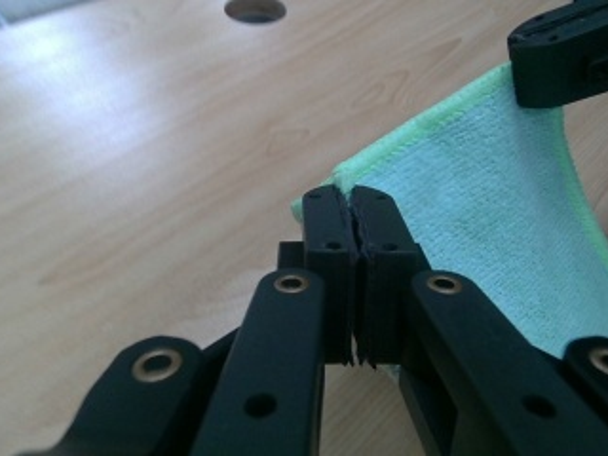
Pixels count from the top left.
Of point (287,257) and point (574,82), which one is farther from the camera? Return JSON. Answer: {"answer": "point (574,82)"}
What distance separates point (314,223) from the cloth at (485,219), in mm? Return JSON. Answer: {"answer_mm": 60}
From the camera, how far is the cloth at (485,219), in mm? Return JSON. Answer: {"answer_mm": 123}
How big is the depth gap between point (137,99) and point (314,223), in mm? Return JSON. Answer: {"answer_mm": 162}
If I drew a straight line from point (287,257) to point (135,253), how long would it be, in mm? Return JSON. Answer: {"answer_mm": 122}
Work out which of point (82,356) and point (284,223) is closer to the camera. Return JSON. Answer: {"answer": "point (82,356)"}
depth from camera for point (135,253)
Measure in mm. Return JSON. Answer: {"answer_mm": 191}
